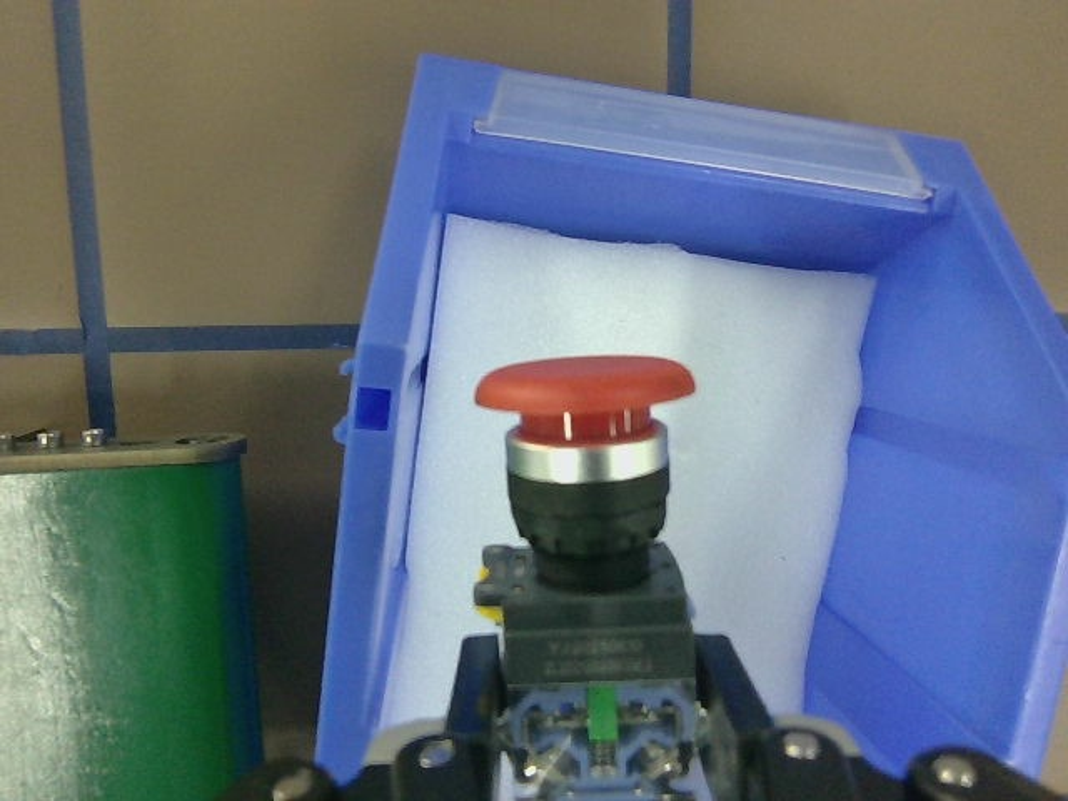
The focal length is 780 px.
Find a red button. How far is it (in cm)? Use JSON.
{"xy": [579, 399], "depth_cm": 13.0}
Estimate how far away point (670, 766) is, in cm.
10.8
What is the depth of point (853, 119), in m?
0.331
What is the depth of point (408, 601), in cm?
30.6
